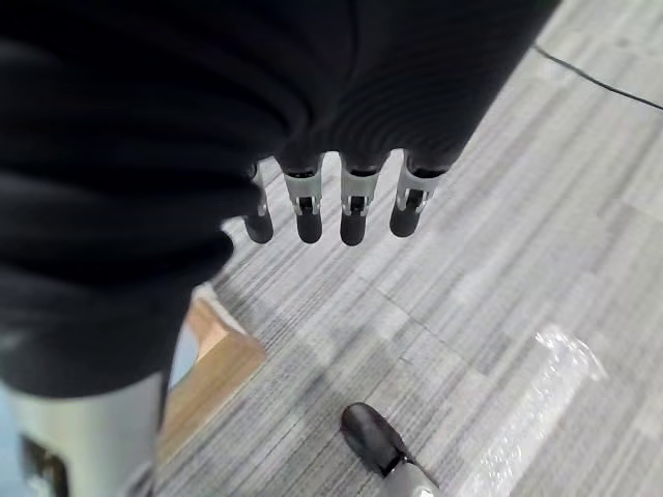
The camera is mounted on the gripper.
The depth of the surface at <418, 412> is 53.9cm.
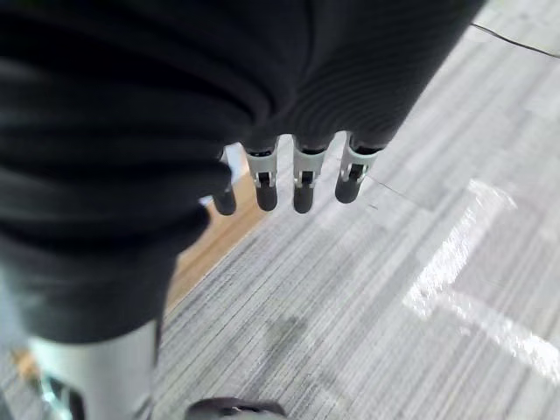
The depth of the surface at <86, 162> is 8.5cm.
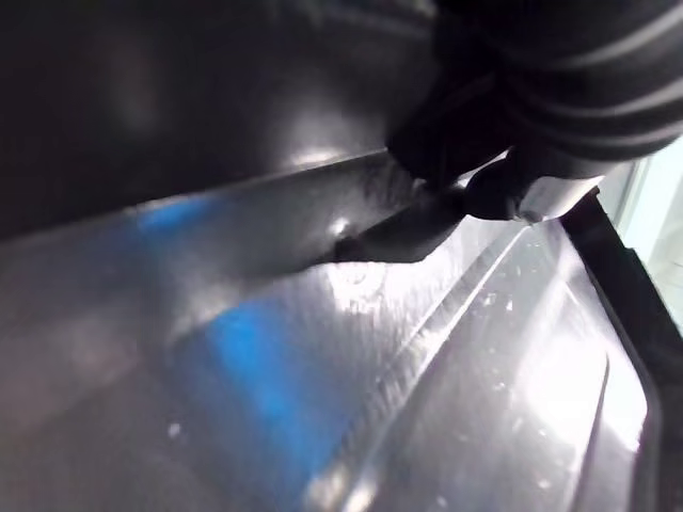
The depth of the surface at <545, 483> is 9.9cm.
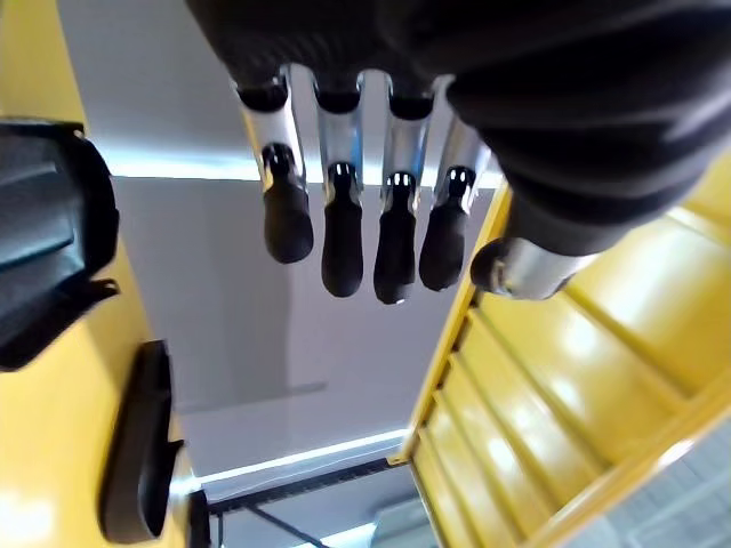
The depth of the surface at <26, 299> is 21.8cm.
